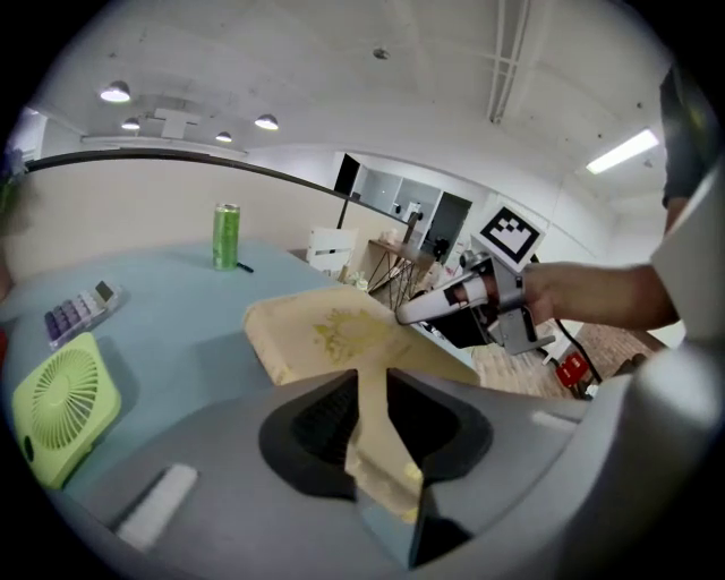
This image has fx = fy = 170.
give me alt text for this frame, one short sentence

A fisheye gripper view of a pale box with a yellow design on a blue table, with a person's hand holding another gripper nearby.

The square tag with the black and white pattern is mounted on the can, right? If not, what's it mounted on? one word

Gripper

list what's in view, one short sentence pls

A table with a drink can, a small fan, a purple-keyed calculator-like item and a cream box, plus two grippers, a person's arm, a white chair and ceiling lights.

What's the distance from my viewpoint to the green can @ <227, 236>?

The green can @ <227, 236> sits about 0.30 m away.

